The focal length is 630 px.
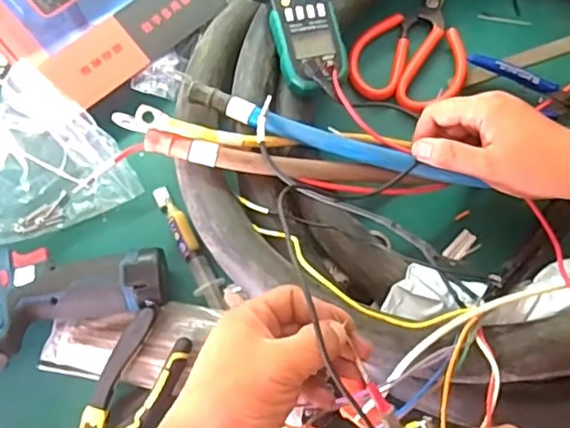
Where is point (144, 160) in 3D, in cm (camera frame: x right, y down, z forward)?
(-13.2, -5.1, 59.5)

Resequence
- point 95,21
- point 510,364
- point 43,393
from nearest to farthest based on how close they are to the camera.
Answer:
1. point 510,364
2. point 43,393
3. point 95,21

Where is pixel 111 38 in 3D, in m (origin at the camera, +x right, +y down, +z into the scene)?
(-0.167, -0.169, 0.603)

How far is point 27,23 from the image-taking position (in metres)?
0.606

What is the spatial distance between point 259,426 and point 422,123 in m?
0.296

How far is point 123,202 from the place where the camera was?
59.2 cm

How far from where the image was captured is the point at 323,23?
554mm

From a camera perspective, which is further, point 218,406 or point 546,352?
point 546,352

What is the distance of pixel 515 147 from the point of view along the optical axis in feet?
1.595

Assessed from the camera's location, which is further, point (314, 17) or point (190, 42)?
point (190, 42)

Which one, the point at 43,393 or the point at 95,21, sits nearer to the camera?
the point at 43,393

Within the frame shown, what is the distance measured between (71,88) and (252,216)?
0.219 m

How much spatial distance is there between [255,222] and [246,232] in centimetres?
3.6

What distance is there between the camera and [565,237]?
0.536 m

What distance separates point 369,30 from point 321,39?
104 millimetres

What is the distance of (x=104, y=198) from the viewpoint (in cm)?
59.6

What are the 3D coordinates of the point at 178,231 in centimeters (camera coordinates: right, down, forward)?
(-9.6, 1.5, 57.1)

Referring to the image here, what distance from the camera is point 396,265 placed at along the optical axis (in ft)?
1.640

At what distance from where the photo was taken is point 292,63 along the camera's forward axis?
0.542 meters

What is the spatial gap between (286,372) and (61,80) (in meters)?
0.384

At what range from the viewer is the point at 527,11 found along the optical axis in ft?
2.159

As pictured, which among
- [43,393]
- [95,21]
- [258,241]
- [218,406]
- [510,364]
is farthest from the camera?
[95,21]

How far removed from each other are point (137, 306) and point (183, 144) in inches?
5.49
